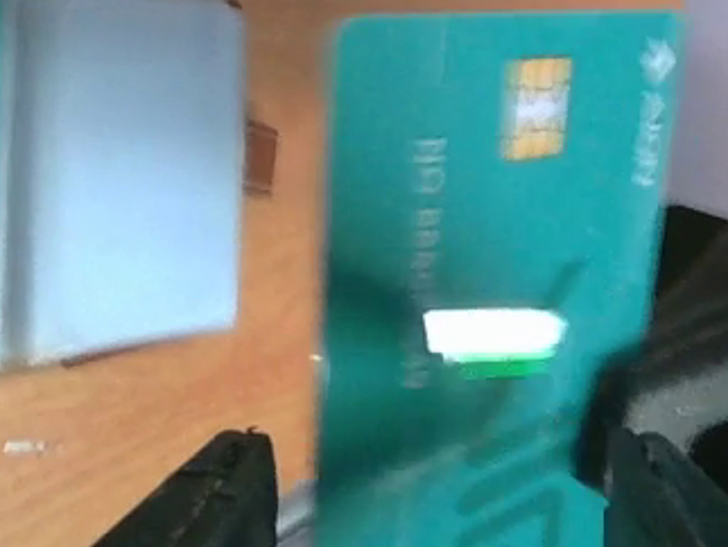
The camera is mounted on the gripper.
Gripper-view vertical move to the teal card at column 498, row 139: Up.
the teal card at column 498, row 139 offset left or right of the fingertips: Right: 0.6 cm.
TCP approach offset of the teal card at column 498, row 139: 1.5 cm.
